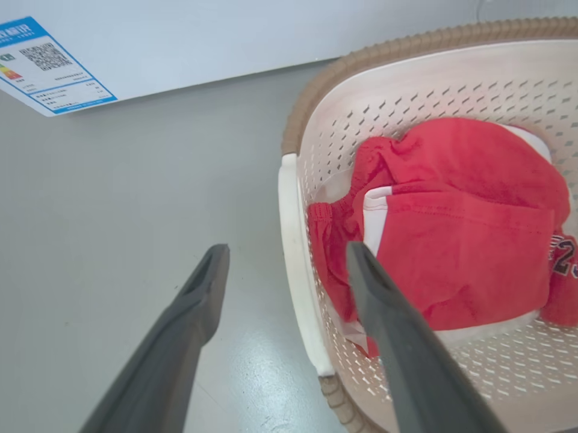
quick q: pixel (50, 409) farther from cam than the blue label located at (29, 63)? Yes
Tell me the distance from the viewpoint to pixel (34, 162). Around 0.349 m
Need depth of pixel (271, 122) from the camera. Around 0.348 m
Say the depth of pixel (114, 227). Around 0.334 m
